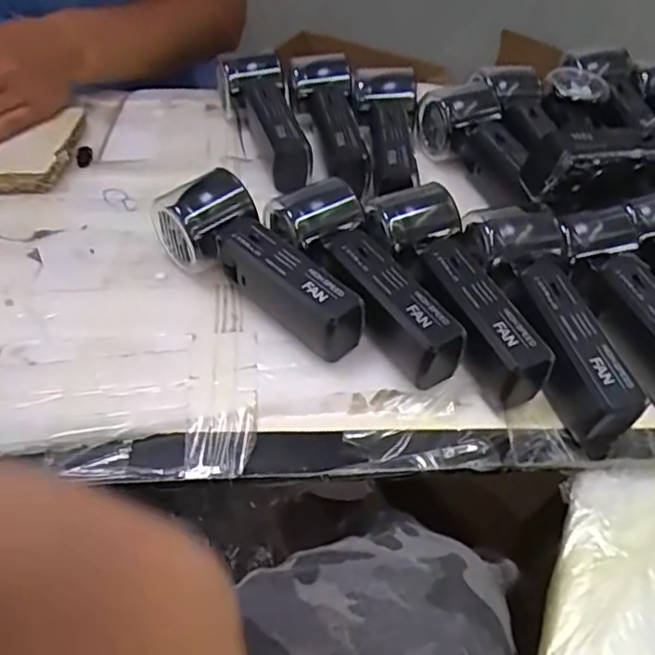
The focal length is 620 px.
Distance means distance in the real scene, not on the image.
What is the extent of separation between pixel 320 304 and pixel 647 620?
8.95 inches

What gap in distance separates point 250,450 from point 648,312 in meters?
0.246

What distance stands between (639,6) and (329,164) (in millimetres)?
680

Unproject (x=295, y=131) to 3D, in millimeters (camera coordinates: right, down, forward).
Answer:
(-25, -154, 486)

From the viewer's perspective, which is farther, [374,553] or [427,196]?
[427,196]

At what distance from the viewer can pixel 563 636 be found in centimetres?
29.2

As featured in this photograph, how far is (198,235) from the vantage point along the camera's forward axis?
0.415m

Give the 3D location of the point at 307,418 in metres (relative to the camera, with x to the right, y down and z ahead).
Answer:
(-0.011, 0.053, 0.357)

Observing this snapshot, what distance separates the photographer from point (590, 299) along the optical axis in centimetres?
40.4

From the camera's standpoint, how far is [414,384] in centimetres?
36.5

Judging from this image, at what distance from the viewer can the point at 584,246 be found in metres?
0.417

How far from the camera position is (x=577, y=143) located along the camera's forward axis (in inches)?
15.94

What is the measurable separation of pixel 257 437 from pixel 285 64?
1.221ft

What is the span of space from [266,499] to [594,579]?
0.586 meters

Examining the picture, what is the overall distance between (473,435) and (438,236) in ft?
0.442

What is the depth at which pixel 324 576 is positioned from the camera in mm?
331

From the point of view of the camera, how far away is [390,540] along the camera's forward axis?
0.346 meters

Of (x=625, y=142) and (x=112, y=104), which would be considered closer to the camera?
(x=625, y=142)

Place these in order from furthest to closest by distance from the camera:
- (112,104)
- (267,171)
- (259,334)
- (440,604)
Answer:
(112,104), (267,171), (259,334), (440,604)

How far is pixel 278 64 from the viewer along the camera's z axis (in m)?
0.562

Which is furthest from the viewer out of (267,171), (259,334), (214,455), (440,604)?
(267,171)

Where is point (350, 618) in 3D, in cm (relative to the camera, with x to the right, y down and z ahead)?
(1.1, 14.3, 30.6)

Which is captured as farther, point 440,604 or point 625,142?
point 625,142
